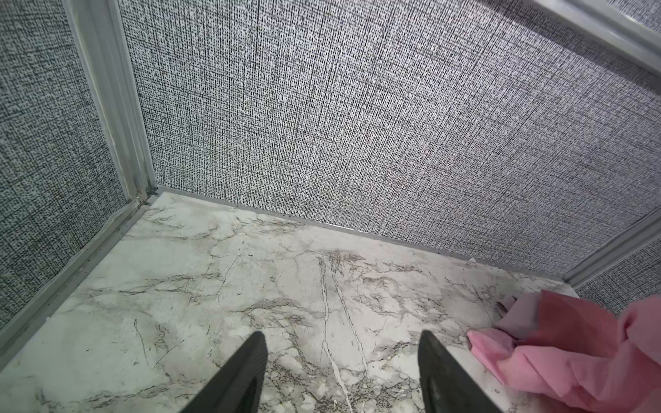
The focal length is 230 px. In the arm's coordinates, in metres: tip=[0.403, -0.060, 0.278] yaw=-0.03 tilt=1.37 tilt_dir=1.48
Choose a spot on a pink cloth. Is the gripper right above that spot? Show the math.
Pink cloth: pixel (572, 369)
Going straight down, the gripper lands: below the picture
Gap right in the picture ~ 0.398 m
Gap up in the picture ~ 0.080 m
Picture right, in the arm's axes = (cos(yaw), sin(yaw)) = (cos(-0.03), sin(-0.03)) = (1.000, -0.030)
Picture up, in the arm's axes = (-sin(yaw), cos(yaw)) = (0.030, 1.000)
Move = gap right * picture right + gap up * picture up = 0.398 * (1.000, -0.030) + 0.080 * (0.030, 1.000) = (0.400, 0.068) m
Goal = tip + move = (0.403, -0.060) + (0.400, 0.068) = (0.803, 0.008) m
Length of the move = sqrt(0.400**2 + 0.068**2) = 0.406 m
Lined up (within 0.02 m)? 0.406 >= 0.02, so no
